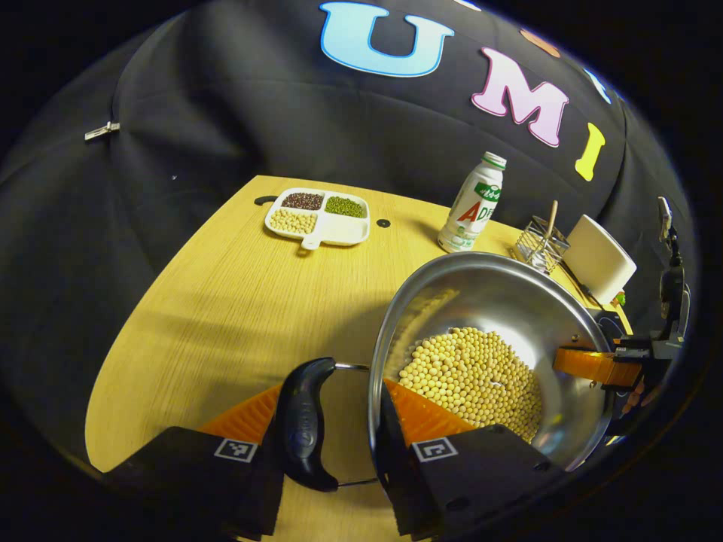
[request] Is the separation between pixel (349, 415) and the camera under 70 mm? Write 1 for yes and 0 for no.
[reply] 0
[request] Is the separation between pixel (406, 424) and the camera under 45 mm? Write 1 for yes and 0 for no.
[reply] 0
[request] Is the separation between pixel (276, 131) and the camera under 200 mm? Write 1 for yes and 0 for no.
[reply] 0
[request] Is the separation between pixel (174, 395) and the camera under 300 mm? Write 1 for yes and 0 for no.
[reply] 1
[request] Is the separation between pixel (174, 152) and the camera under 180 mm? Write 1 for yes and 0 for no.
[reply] 0
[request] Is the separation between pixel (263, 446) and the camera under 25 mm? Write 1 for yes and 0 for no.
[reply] 0
